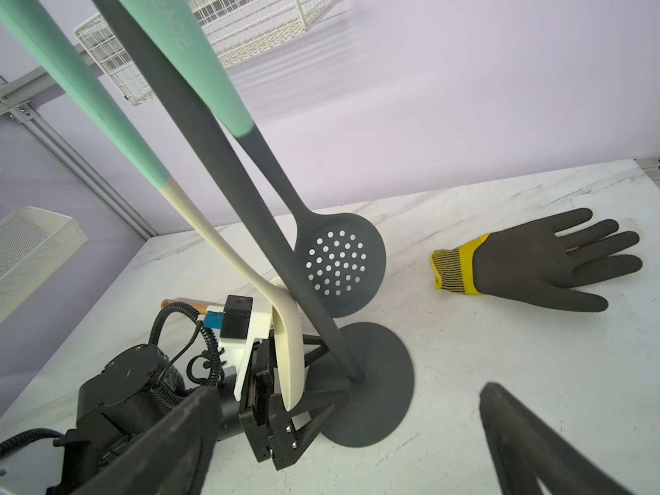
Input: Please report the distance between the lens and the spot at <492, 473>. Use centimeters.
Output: Maybe 25.1 cm.
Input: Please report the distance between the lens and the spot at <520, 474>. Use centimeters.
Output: Maybe 7.6 cm.
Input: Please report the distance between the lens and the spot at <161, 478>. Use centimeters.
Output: Maybe 7.4 cm.
